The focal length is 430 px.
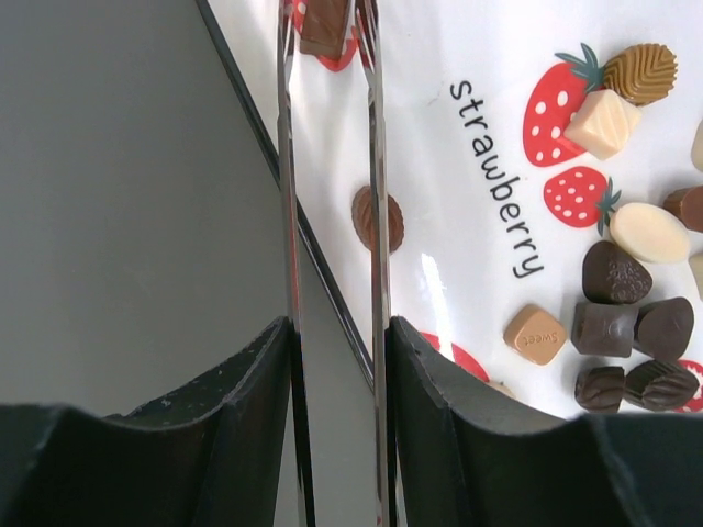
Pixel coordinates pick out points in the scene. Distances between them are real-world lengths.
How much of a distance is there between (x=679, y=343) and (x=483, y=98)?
16.0cm

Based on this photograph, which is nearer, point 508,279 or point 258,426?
point 258,426

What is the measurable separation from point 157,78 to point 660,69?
0.814 feet

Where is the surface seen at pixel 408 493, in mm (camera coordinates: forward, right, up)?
(104, 14, -55)

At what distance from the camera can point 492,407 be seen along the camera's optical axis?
0.248 ft

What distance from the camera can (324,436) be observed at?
234mm

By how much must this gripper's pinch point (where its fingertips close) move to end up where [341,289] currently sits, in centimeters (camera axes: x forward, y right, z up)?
(7.0, -0.2, 0.9)

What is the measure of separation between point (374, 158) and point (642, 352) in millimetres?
173

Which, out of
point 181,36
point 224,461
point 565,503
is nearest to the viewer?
point 565,503

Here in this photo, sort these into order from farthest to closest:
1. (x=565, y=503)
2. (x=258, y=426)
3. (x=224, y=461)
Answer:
(x=258, y=426)
(x=224, y=461)
(x=565, y=503)

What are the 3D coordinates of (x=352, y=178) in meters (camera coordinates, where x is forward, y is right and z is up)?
(0.218, 0.000, 0.045)

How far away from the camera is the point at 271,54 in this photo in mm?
209

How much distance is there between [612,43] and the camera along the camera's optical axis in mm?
217

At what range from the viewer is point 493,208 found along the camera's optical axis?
224mm

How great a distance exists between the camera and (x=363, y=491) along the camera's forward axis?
0.238 metres

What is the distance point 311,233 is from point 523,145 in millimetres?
118

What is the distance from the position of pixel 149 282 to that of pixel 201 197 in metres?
0.052

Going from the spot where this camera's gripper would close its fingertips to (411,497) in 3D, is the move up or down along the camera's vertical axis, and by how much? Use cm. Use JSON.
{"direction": "down", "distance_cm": 3.3}

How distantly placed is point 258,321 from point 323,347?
0.121 feet

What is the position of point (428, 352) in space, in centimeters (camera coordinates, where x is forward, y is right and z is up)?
(11.0, 2.0, -2.2)

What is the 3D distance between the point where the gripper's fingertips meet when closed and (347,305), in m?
0.071

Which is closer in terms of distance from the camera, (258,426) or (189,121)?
(258,426)

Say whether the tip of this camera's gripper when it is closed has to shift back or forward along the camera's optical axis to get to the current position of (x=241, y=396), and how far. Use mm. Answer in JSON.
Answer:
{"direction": "back", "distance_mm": 69}

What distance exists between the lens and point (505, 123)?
0.721ft

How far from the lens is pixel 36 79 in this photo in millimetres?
209

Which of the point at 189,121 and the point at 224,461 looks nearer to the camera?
the point at 224,461

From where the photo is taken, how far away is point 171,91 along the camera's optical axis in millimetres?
212
